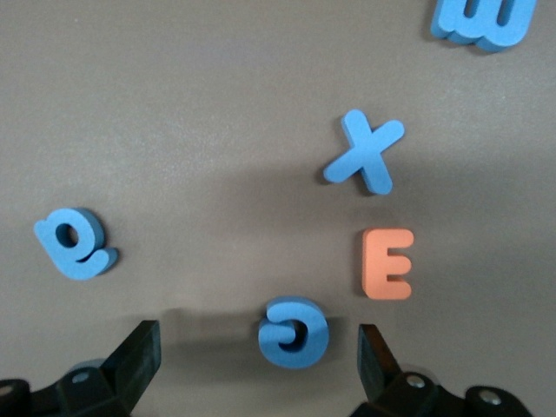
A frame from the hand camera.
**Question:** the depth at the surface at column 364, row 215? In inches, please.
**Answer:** 6.0in

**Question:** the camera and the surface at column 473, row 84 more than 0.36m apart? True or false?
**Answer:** false

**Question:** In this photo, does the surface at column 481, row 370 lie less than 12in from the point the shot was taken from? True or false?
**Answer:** true

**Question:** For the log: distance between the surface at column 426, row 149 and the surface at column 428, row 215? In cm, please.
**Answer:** 3.0cm

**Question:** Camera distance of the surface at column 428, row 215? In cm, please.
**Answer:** 15.3cm

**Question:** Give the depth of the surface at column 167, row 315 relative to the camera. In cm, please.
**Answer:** 15.8cm

